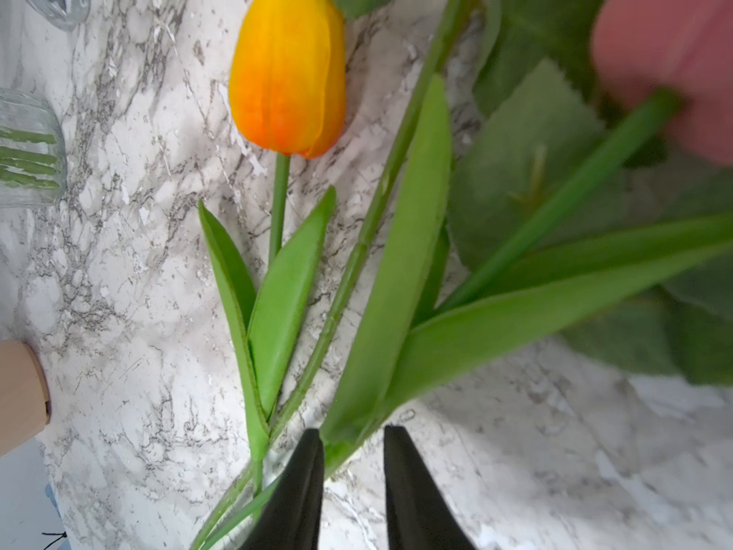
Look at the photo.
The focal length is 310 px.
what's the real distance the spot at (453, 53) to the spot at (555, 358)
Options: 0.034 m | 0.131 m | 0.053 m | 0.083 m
0.083 m
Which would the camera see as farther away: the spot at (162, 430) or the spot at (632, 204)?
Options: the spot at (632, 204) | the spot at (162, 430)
the spot at (162, 430)
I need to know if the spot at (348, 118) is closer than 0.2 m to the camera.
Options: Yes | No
Yes
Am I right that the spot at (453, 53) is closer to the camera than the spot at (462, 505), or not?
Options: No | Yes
Yes
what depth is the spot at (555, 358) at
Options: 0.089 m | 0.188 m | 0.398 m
0.089 m
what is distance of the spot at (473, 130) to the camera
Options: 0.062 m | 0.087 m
0.087 m
